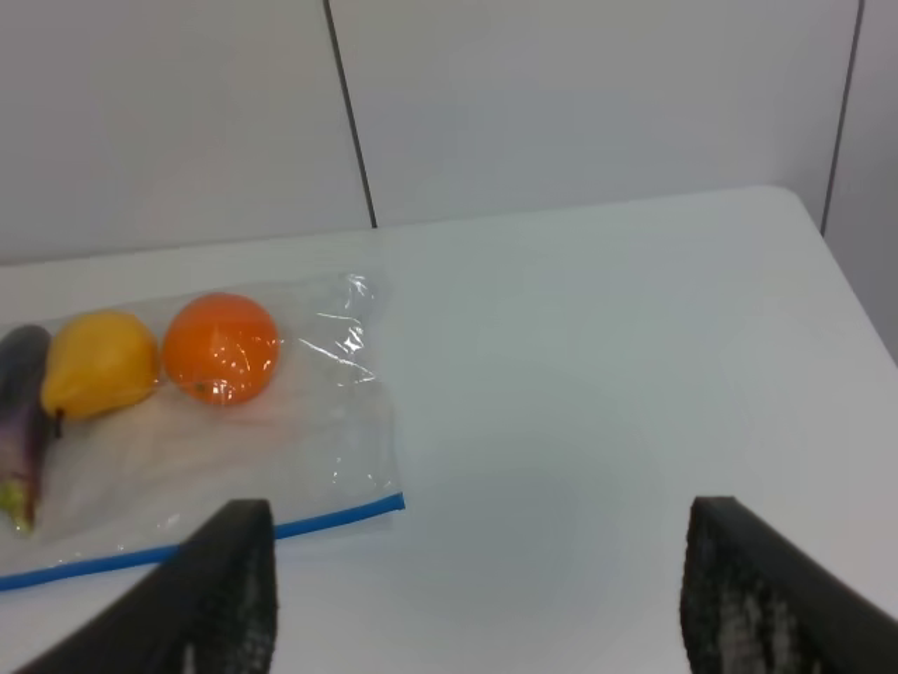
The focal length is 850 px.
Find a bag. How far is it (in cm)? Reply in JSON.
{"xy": [135, 473], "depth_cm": 54.5}
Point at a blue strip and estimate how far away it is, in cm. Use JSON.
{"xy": [394, 499], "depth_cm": 50.3}
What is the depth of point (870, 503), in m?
0.470
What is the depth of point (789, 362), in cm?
56.0
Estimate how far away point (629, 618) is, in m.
0.432
